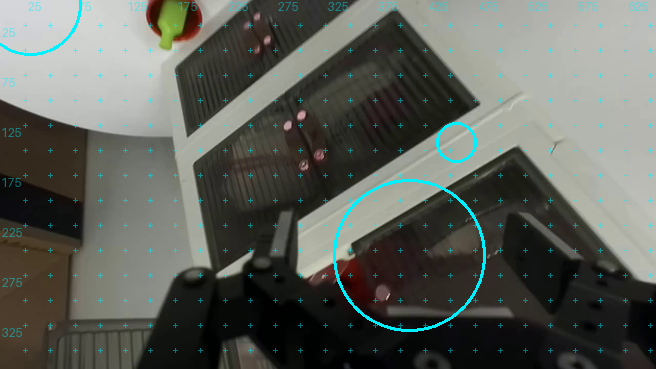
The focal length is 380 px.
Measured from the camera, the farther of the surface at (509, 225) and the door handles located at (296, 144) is the door handles located at (296, 144).
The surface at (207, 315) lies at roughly 3.7 inches from the camera.
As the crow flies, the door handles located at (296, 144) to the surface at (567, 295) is 17.5 inches.
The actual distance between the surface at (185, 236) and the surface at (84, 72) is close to 18.9 inches.
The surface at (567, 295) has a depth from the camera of 3.8 inches.
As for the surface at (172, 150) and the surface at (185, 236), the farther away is the surface at (172, 150).
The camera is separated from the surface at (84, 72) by 29.2 inches.
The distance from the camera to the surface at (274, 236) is 5.3 inches.
